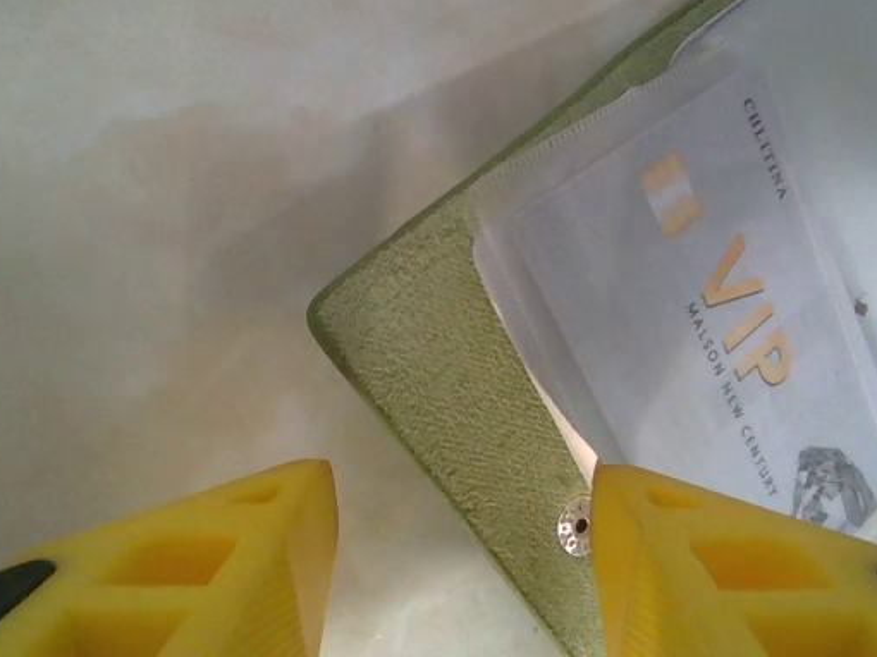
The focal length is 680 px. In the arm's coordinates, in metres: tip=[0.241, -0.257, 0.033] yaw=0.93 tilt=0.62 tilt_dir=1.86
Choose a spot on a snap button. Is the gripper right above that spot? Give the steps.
Snap button: pixel (573, 525)
Going straight down, the gripper lands at: (426, 468)
Gap right in the image ~ 0.027 m
Gap up in the image ~ -0.013 m
Image right, in the arm's axes = (cos(yaw), sin(yaw)) = (cos(0.93), sin(0.93)) = (0.598, 0.802)
Image up, in the arm's axes = (-sin(yaw), cos(yaw)) = (-0.802, 0.598)
Move = gap right * image right + gap up * image up = 0.027 * (0.598, 0.802) + (-0.013) * (-0.802, 0.598) = (0.027, 0.014) m
New position = tip + move = (0.241, -0.257) + (0.027, 0.014) = (0.268, -0.243) m
Length of the move = sqrt(0.027**2 + 0.014**2) = 0.030 m
Lined up (within 0.02 m)? 0.030 >= 0.02, so no
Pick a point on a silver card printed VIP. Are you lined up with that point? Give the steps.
Silver card printed VIP: pixel (729, 313)
Going straight down, the gripper lands at: (426, 468)
Gap right in the image ~ 0.051 m
Gap up in the image ~ 0.025 m
Image right, in the arm's axes = (cos(yaw), sin(yaw)) = (cos(0.93), sin(0.93)) = (0.598, 0.802)
Image up, in the arm's axes = (-sin(yaw), cos(yaw)) = (-0.802, 0.598)
Move = gap right * image right + gap up * image up = 0.051 * (0.598, 0.802) + 0.025 * (-0.802, 0.598) = (0.010, 0.056) m
New position = tip + move = (0.241, -0.257) + (0.010, 0.056) = (0.251, -0.201) m
Length of the move = sqrt(0.010**2 + 0.056**2) = 0.057 m
Lined up (within 0.02 m)? 0.057 >= 0.02, so no
